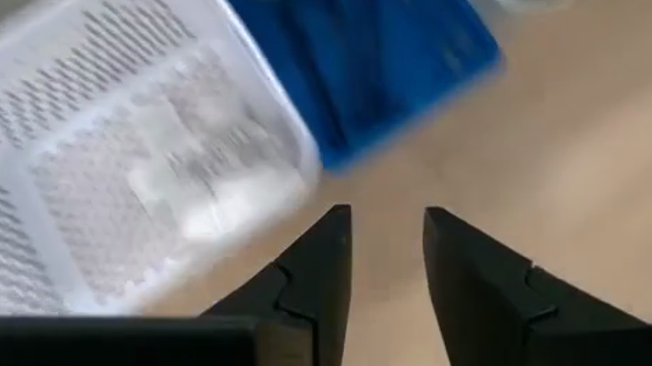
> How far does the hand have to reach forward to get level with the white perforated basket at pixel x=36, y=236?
14.7 cm
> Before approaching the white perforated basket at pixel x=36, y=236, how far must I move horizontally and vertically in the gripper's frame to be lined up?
20.6 cm left; 8.8 cm down
